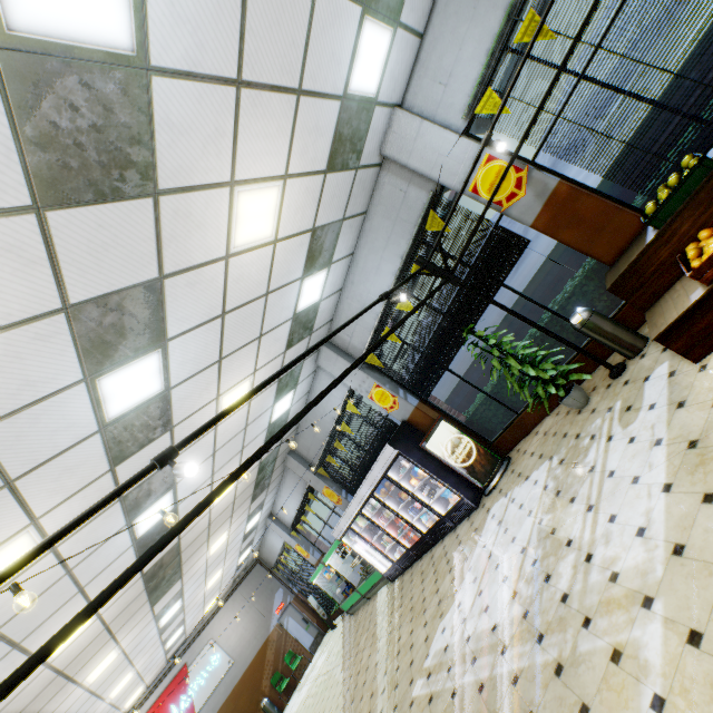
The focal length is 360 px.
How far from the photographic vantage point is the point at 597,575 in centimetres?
318

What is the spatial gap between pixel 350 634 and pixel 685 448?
1247cm

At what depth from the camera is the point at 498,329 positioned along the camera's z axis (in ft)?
50.4

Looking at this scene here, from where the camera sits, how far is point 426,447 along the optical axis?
7.76 m

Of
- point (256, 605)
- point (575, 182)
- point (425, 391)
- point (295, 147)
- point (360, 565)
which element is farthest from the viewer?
point (256, 605)

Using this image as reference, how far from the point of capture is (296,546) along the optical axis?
1523 cm

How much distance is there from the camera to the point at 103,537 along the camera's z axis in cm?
550

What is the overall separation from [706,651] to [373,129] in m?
6.51

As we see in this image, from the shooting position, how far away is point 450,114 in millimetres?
5527

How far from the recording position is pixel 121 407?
4273 millimetres

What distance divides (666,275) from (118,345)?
244 inches

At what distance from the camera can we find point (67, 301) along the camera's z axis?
9.93 ft

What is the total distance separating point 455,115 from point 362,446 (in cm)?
826

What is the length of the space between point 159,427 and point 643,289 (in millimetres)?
6655

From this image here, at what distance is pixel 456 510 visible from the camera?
7898 mm

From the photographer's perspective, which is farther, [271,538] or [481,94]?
[271,538]

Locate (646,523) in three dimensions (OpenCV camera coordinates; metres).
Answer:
(2.47, 1.42, 3.03)

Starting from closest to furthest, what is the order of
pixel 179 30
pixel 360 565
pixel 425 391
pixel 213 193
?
pixel 179 30, pixel 213 193, pixel 425 391, pixel 360 565

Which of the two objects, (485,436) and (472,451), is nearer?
(472,451)

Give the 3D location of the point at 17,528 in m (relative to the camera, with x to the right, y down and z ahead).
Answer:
(-3.76, 1.91, 3.95)

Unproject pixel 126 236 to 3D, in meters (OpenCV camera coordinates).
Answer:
(-2.03, -1.06, 3.15)

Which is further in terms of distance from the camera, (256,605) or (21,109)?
(256,605)

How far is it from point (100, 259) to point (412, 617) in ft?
26.1
